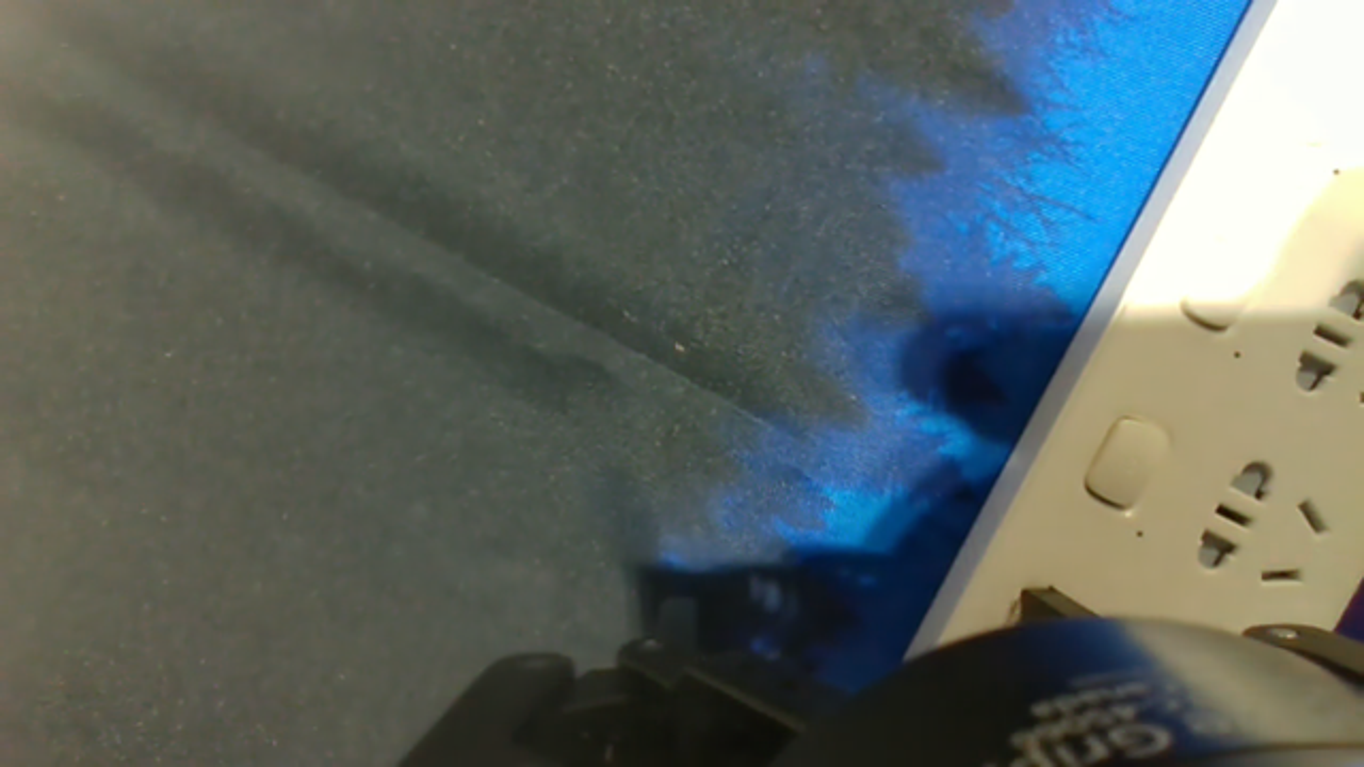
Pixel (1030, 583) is 25 mm above the tabletop.
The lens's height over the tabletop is 236 mm.
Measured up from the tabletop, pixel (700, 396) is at 0 mm.
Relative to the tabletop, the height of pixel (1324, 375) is 25 mm.
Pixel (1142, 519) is 26 mm above the tabletop.
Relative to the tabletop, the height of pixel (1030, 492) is 25 mm.
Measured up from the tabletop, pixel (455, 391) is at 0 mm.
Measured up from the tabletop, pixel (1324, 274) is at 26 mm.
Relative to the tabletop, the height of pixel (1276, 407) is 26 mm.
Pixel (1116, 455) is 26 mm above the tabletop.
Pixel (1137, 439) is 26 mm above the tabletop.
